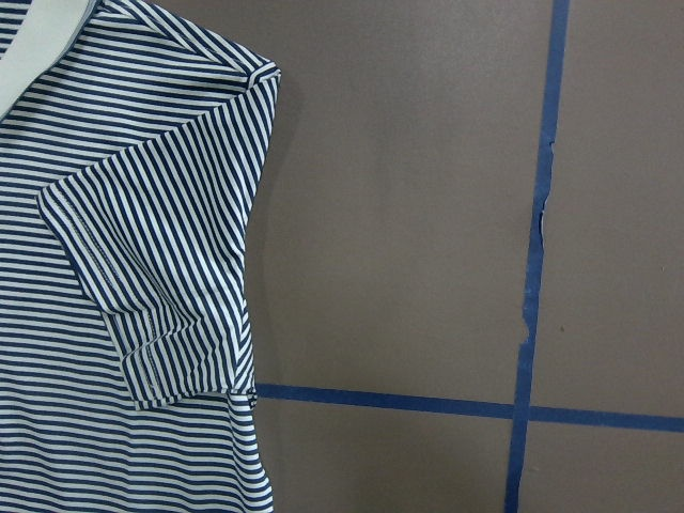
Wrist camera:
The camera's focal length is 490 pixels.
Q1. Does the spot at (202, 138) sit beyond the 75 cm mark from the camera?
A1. No

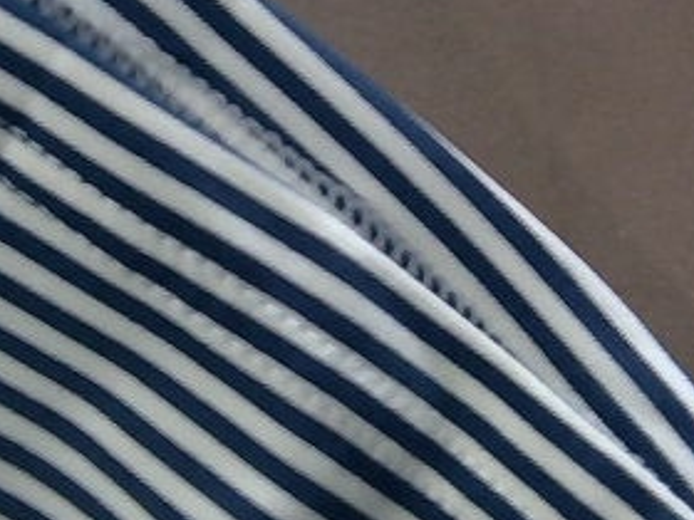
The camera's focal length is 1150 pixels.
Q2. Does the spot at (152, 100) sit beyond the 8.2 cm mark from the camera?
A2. Yes

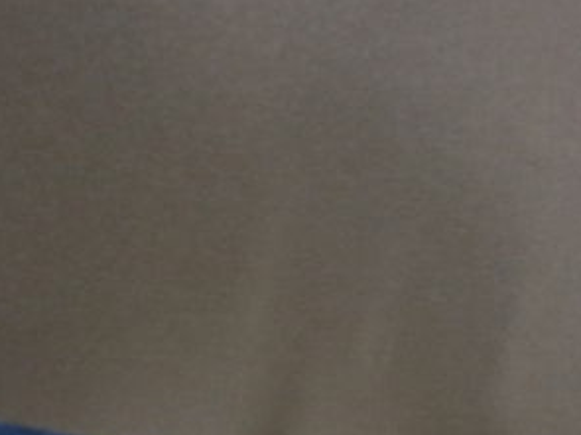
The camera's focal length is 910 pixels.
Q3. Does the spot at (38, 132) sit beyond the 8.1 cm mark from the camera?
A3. Yes

